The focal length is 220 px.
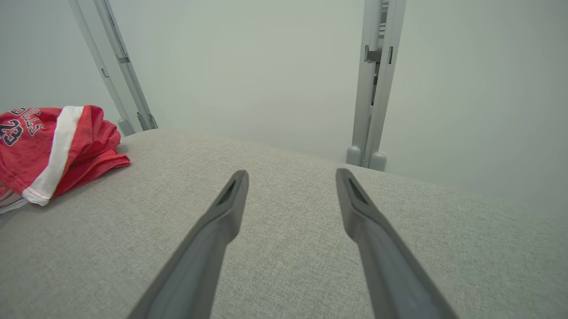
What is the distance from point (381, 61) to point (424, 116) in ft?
0.519

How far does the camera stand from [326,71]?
56.7cm

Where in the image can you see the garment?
(27, 146)

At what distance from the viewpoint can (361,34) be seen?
1.599ft

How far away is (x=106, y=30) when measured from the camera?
0.845 m

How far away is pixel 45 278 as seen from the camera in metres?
0.202

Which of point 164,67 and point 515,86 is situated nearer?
point 515,86

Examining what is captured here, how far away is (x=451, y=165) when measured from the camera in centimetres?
51.4

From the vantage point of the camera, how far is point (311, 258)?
0.654ft

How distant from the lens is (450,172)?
523mm

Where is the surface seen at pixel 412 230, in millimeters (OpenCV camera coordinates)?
(129, 72, 221)

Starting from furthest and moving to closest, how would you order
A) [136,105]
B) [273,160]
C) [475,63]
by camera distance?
[136,105] → [475,63] → [273,160]

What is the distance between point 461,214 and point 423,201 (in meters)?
0.039

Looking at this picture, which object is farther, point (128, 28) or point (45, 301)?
point (128, 28)

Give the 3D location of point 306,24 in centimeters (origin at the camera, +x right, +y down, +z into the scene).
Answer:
(5.4, -33.3, 53.4)

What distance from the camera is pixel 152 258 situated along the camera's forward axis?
0.693 feet

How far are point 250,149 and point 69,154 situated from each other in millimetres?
262

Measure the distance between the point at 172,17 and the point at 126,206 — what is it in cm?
72.9
